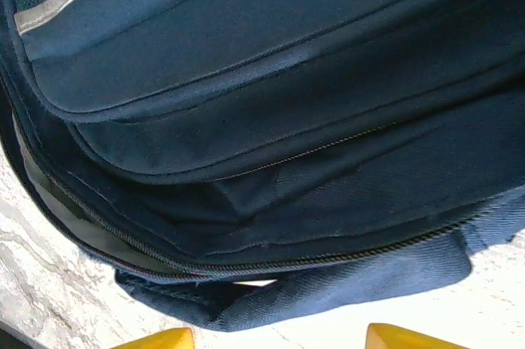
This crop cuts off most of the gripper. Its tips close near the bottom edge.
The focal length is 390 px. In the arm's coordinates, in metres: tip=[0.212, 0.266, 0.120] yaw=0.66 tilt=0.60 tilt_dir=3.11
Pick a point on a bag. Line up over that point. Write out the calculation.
Bag: at (412, 150)
Where the gripper would land: (348, 284)
Error right in the image ≈ 0.020 m
Error up in the image ≈ 0.047 m
Image right, in the arm's axes = (cos(yaw), sin(yaw)) = (cos(0.66), sin(0.66)) = (0.790, 0.613)
Image up, in the arm's axes = (-sin(yaw), cos(yaw)) = (-0.613, 0.790)
Move = error right × image right + error up × image up = 0.020 × (0.790, 0.613) + 0.047 × (-0.613, 0.790) = (-0.013, 0.049) m
New position = tip + move = (0.212, 0.266) + (-0.013, 0.049) = (0.199, 0.315) m
Length of the move = √((-0.013)² + 0.049²) = 0.051 m
Already lined up (within 0.02 m)? 0.051 ≥ 0.02, so no
